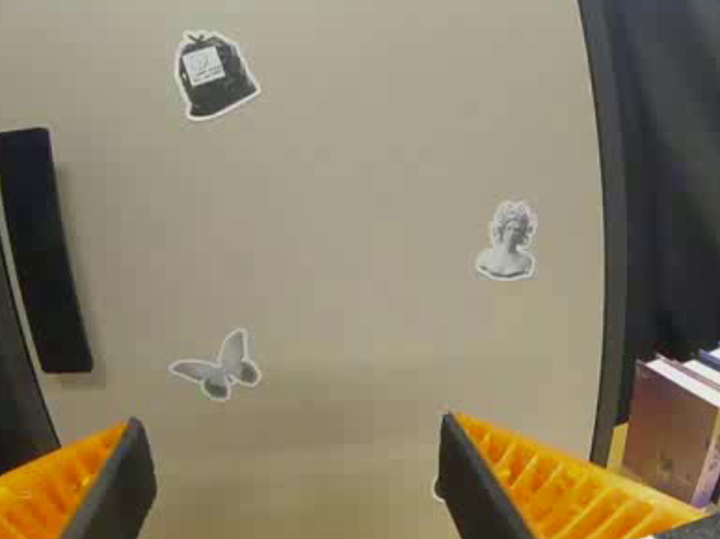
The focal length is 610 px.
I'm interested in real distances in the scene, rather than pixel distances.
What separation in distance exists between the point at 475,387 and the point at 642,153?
94.5cm

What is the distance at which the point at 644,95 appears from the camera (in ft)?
3.459

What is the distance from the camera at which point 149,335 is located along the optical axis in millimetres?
306

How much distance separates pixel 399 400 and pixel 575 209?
157 mm

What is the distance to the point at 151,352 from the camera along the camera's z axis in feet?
1.012

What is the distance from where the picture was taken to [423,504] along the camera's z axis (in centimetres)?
36.7

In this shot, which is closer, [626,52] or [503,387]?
[503,387]

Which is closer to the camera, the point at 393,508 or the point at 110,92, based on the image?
the point at 110,92

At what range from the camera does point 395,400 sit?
1.117ft

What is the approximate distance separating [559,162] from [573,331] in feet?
0.377

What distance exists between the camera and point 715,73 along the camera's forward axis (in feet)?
2.836

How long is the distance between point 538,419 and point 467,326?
3.68 inches

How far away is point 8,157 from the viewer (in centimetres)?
25.2

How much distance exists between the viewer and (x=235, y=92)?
0.926 feet

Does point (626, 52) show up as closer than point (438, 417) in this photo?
No

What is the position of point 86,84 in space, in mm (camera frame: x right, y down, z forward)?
(-136, -102, 268)

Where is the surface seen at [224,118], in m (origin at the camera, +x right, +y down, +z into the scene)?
(-0.066, -0.084, 0.285)

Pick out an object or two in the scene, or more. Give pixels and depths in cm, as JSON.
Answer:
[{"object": "tall beige cabinet", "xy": [287, 166], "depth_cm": 29.6}, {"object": "dark vertical handle", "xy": [45, 248], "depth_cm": 26.8}]
